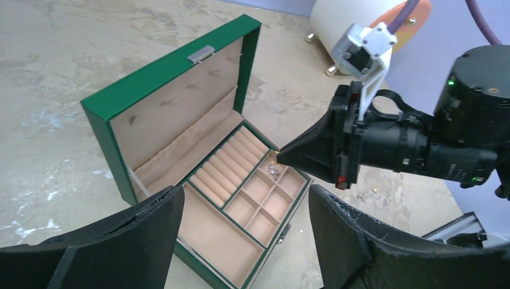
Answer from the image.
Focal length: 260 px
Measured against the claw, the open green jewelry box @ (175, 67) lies left.
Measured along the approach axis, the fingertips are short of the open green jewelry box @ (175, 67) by 13 centimeters.
